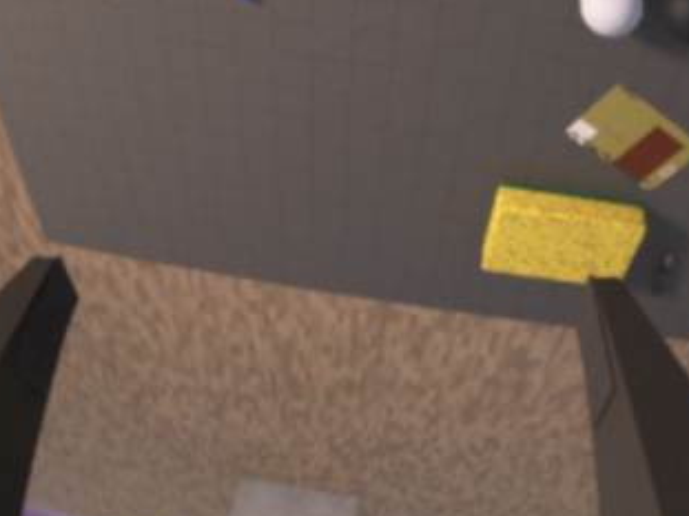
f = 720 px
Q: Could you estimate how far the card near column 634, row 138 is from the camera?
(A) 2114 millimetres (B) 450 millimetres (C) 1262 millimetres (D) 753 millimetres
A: B
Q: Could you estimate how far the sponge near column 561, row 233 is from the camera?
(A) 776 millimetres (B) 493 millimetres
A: B
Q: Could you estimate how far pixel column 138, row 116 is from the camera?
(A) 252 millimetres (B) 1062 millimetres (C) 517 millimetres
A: C
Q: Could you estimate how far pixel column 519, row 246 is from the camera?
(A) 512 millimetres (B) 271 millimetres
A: A
